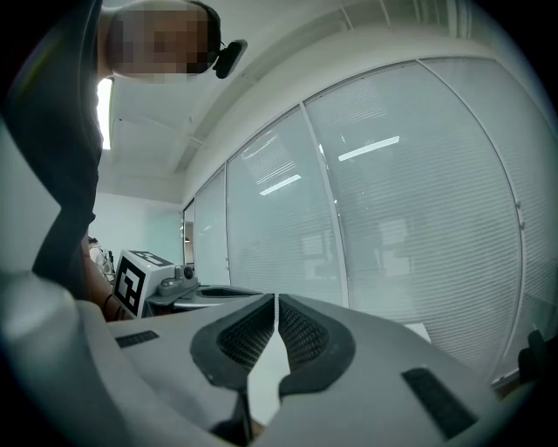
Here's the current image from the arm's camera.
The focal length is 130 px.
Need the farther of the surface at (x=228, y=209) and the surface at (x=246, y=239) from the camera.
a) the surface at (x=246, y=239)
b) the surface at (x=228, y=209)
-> b) the surface at (x=228, y=209)
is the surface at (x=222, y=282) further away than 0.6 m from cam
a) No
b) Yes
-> b) Yes
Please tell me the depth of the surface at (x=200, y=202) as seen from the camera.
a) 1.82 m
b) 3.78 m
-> a) 1.82 m
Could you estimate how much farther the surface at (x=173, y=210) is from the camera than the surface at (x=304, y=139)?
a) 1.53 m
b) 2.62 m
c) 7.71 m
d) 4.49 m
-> a) 1.53 m
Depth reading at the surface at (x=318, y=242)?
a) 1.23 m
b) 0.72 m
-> b) 0.72 m
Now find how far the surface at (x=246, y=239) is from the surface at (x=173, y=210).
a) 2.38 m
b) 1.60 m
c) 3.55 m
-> a) 2.38 m
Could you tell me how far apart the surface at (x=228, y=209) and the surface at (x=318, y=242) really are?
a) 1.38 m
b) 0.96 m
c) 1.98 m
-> b) 0.96 m
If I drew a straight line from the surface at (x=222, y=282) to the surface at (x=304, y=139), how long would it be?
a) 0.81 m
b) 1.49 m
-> b) 1.49 m
